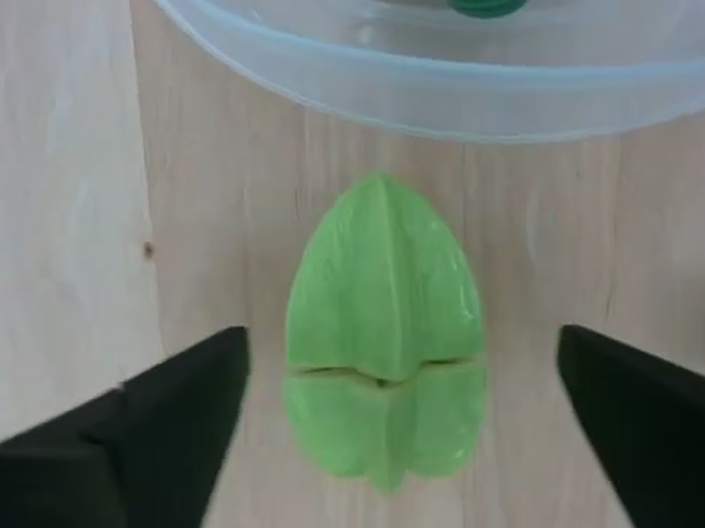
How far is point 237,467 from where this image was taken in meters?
0.154

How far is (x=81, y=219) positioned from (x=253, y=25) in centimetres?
7.6

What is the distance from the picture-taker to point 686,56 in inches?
5.20

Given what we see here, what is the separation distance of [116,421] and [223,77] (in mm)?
105

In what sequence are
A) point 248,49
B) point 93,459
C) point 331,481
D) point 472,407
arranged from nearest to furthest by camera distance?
point 93,459, point 472,407, point 248,49, point 331,481

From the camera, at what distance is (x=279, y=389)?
0.491ft

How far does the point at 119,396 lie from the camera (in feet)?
0.236

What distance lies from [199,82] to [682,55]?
0.138 m

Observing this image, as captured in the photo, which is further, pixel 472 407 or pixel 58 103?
pixel 58 103

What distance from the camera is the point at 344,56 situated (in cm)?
13.3

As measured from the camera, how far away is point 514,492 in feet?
0.503

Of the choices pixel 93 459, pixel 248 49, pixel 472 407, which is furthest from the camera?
pixel 248 49

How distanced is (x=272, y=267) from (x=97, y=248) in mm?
53

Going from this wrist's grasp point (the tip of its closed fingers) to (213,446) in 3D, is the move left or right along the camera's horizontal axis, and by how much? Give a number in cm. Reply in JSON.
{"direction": "left", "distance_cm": 3.9}

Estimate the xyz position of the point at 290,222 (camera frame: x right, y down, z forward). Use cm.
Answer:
(-1.8, -1.2, 14.2)

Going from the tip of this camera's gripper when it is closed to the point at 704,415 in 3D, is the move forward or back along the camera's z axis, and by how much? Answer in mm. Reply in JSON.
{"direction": "back", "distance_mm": 43}

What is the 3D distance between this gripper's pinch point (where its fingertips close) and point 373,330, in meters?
0.009

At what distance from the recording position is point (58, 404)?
0.152m

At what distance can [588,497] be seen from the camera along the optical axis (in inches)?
6.05

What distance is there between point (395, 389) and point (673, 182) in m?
0.106

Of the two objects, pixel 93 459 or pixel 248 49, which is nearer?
pixel 93 459

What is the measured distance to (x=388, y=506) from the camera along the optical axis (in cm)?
15.5

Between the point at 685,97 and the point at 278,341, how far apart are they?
0.140m

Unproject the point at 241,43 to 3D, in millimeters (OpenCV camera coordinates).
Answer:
(-31, -61, 132)

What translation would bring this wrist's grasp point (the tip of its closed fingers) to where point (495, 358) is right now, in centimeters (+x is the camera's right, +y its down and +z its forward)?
(3.2, 0.9, 3.8)

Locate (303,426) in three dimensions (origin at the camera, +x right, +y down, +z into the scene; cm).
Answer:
(-1.2, 3.9, 11.5)
